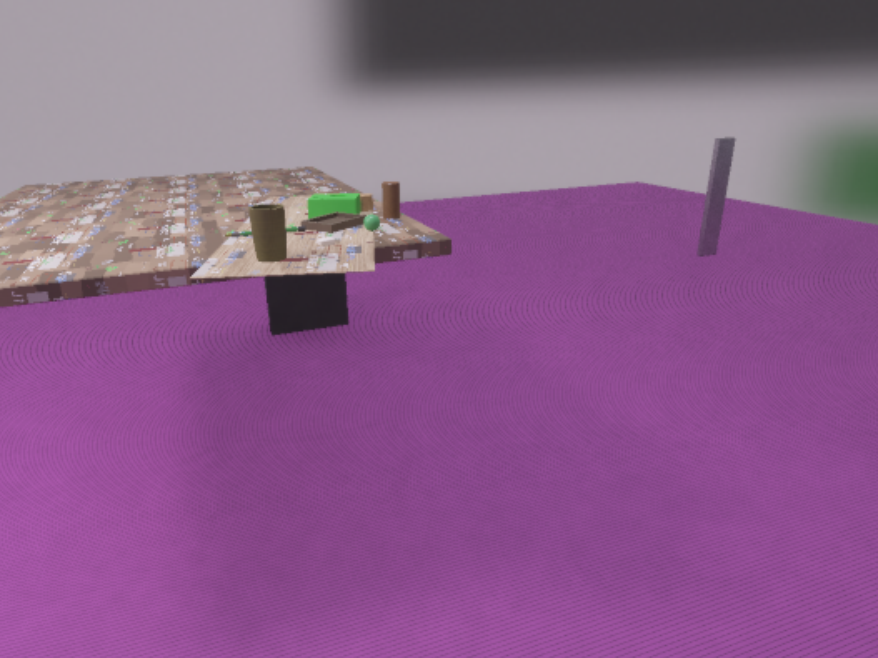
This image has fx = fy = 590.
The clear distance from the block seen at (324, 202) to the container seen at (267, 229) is 27.7 centimeters.
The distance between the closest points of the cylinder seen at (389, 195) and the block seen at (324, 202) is 5.3 centimeters.
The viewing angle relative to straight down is 68 deg.
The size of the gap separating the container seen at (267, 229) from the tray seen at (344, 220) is 15.8 centimeters.
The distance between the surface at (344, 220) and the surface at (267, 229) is 24.7 centimeters.
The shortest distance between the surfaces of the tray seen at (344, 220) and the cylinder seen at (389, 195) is 5.2 centimeters.
